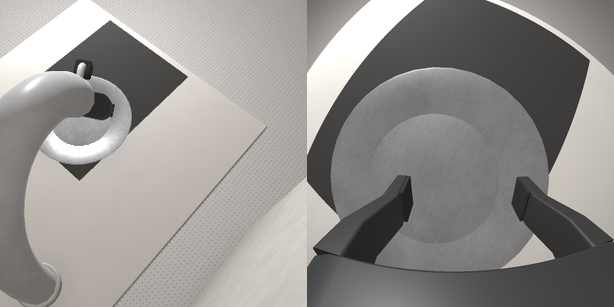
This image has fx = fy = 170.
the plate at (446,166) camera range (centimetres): 18.0
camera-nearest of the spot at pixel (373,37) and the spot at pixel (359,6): spot at pixel (373,37)
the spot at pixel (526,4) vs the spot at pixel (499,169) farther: spot at pixel (526,4)
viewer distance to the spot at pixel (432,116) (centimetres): 18.4
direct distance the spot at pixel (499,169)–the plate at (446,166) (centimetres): 5.5
